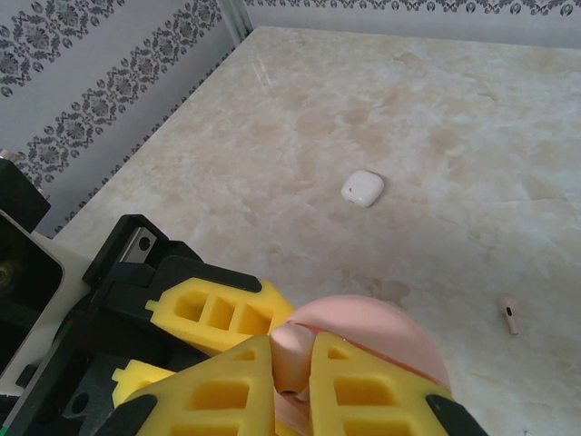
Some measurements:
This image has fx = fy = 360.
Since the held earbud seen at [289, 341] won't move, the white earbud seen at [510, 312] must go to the left in the image to meet it.
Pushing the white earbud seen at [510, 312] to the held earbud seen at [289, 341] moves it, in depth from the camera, closer
